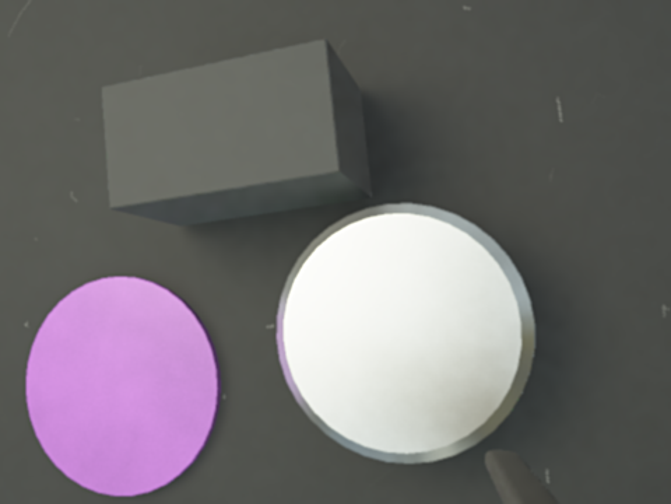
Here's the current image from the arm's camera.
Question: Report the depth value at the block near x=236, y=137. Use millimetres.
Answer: 223 mm.

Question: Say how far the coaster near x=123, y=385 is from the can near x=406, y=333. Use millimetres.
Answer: 127 mm.

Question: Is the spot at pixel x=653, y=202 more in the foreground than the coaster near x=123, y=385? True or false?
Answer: True.

